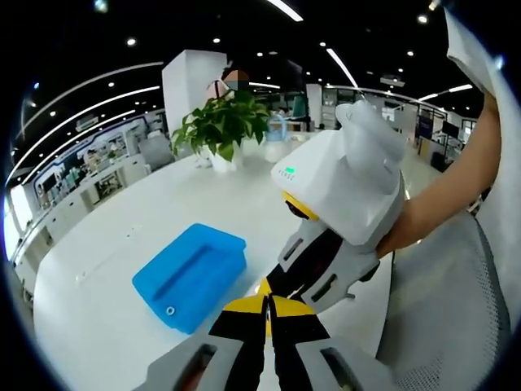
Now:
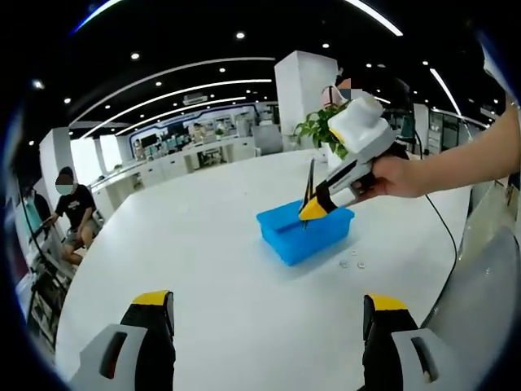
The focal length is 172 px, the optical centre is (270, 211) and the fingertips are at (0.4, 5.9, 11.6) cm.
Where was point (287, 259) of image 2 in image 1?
[180, 328]
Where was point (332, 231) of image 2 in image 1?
[224, 270]
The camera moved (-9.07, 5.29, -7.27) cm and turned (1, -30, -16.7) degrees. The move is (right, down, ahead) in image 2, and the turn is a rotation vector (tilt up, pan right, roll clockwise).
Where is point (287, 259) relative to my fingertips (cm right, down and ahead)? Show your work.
In image 1: (180, 328)
Lens distortion: too large to triangulate
Estimated depth ≈ 28.3 cm
Right of the camera ≈ 3.0 cm
Down from the camera ≈ 8.1 cm
From the fingertips = (right, down, depth) − fingertips = (3.0, 8.1, 28.3) − (0.4, 5.9, 11.6) = (2.6, 2.2, 16.7) cm
Between the fingers? no
